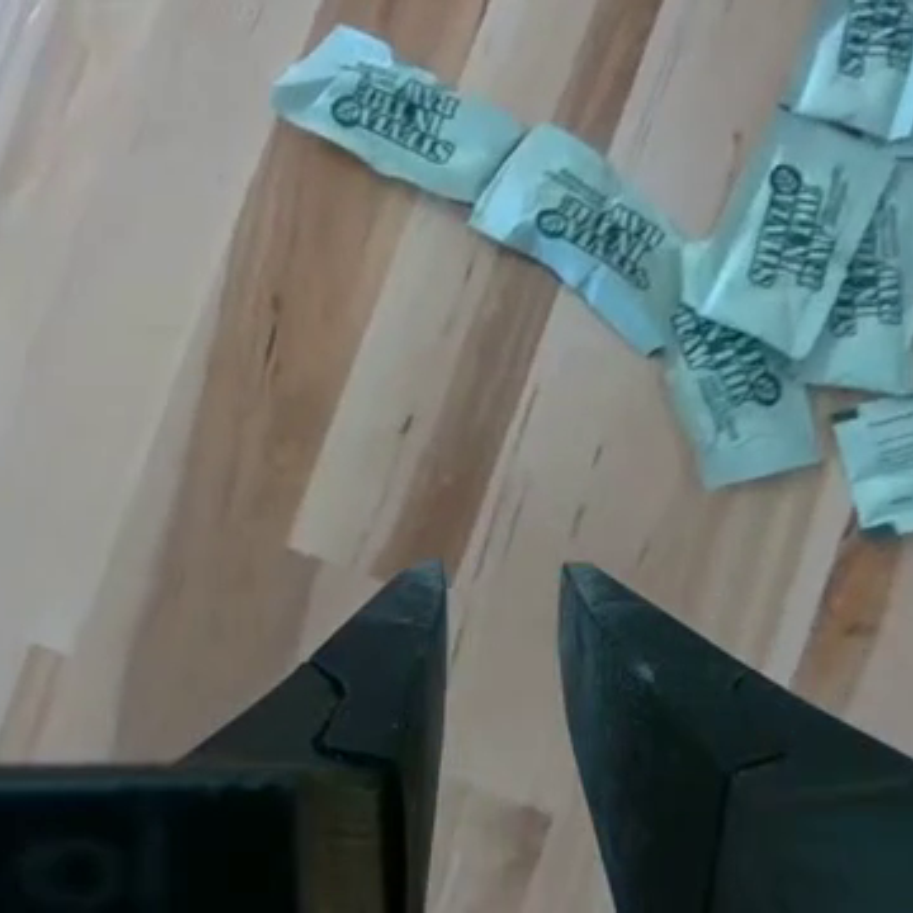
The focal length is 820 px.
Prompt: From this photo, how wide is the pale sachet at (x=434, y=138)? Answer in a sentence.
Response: A grasp on the pale sachet at (x=434, y=138) requires a jaw opening of about 3.0 cm.

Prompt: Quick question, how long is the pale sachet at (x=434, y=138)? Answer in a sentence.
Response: The longest side of the pale sachet at (x=434, y=138) is approximately 6.1 cm.

